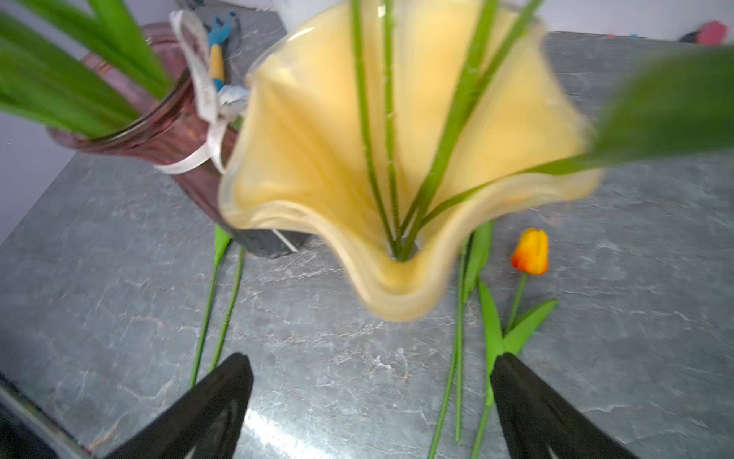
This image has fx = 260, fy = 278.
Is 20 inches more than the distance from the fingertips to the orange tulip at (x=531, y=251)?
Yes
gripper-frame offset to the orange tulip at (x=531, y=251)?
Right by 6.4 inches, down by 2.1 inches, forward by 6.3 inches
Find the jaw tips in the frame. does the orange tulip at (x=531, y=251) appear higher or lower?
Higher
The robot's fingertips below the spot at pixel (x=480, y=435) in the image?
No
